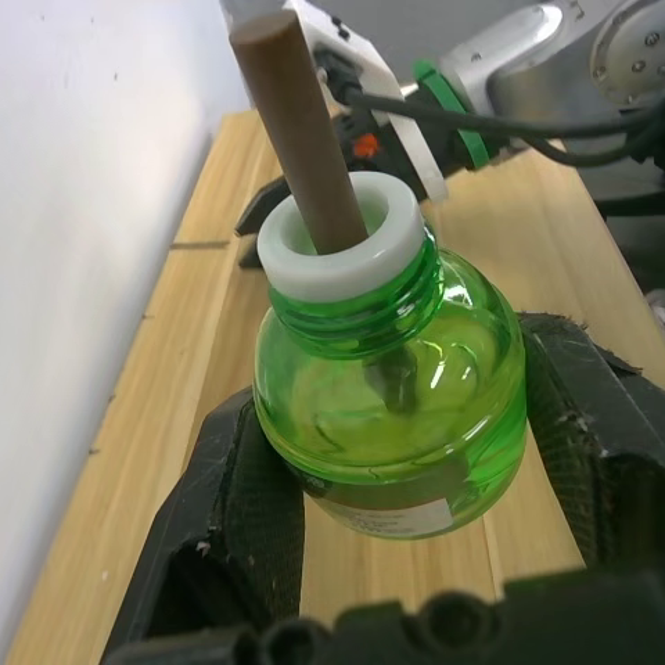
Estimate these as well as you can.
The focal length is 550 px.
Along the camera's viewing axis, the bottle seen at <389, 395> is 3 inches out.
